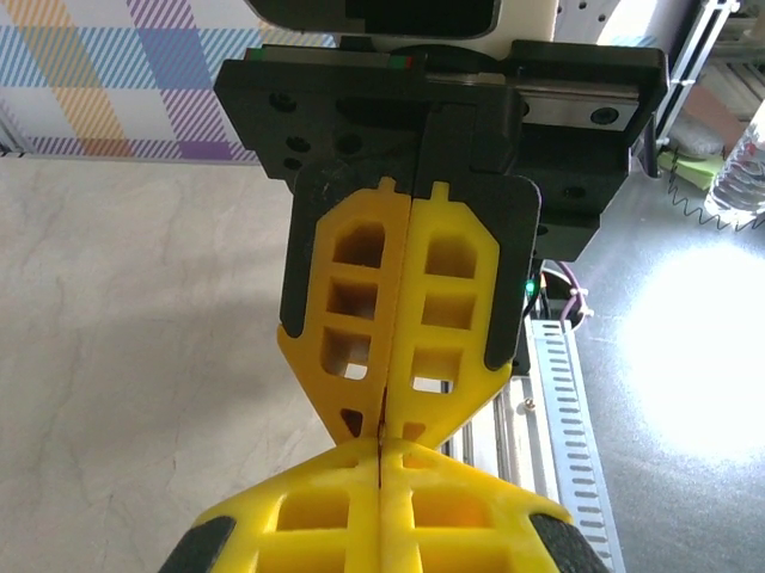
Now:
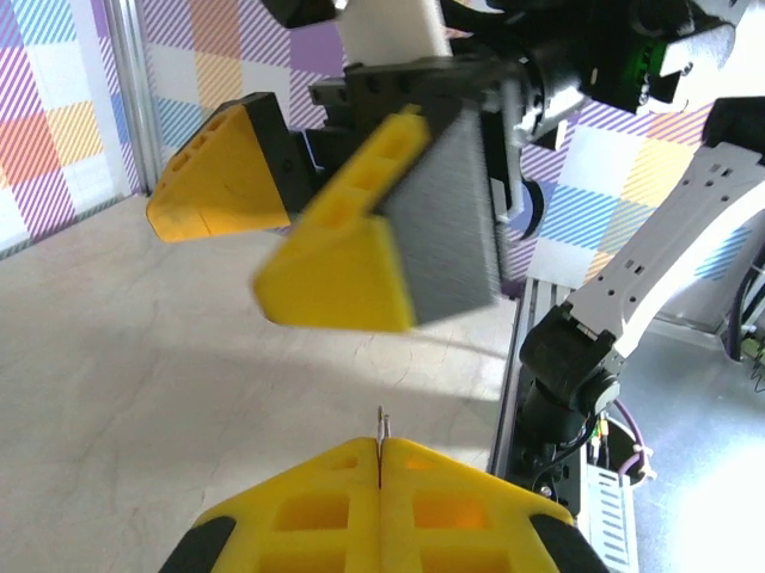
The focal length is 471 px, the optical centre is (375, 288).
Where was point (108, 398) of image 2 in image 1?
[42, 396]
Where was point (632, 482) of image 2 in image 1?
[573, 325]
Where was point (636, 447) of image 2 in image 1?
[572, 290]
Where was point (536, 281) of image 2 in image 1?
hidden
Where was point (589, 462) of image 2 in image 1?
[533, 317]
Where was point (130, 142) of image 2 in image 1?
out of view
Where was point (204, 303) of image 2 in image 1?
[113, 264]
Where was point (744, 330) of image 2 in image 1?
[658, 144]
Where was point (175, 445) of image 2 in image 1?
[129, 423]
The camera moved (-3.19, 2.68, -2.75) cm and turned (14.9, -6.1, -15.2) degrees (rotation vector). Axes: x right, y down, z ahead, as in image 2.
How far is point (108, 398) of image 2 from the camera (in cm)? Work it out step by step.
In image 1: (42, 396)
Lens distortion: small
Without the rotation = (42, 396) rotated by (-14.9, 6.1, 15.2) degrees = (60, 433)
Parallax in x = 60 - 108 = -48 px
Pixels from centre = 60 - 375 = -315 px
Depth = (focal length * move right - pixels from centre * move ahead) / parallax = (471 * (-3.19) - (-315) * (-2.75)) / (-48) = (-1502.49 - 866.25) / (-48) = -2368.74 / (-48) = 49.3 cm
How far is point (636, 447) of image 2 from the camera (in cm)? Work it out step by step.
In image 1: (572, 290)
Lens distortion: small
Without the rotation = (572, 290) rotated by (-14.9, 6.1, 15.2) degrees = (620, 483)
Parallax in y = 483 - 447 = 36 px
Pixels from centre = 483 - 288 = 195 px
Depth = (focal length * move down - pixels from centre * move ahead) / parallax = (471 * 2.68 - 195 * (-2.75)) / 36 = (1262.28 - (-536.25)) / 36 = 1798.53 / 36 = 50.0 cm
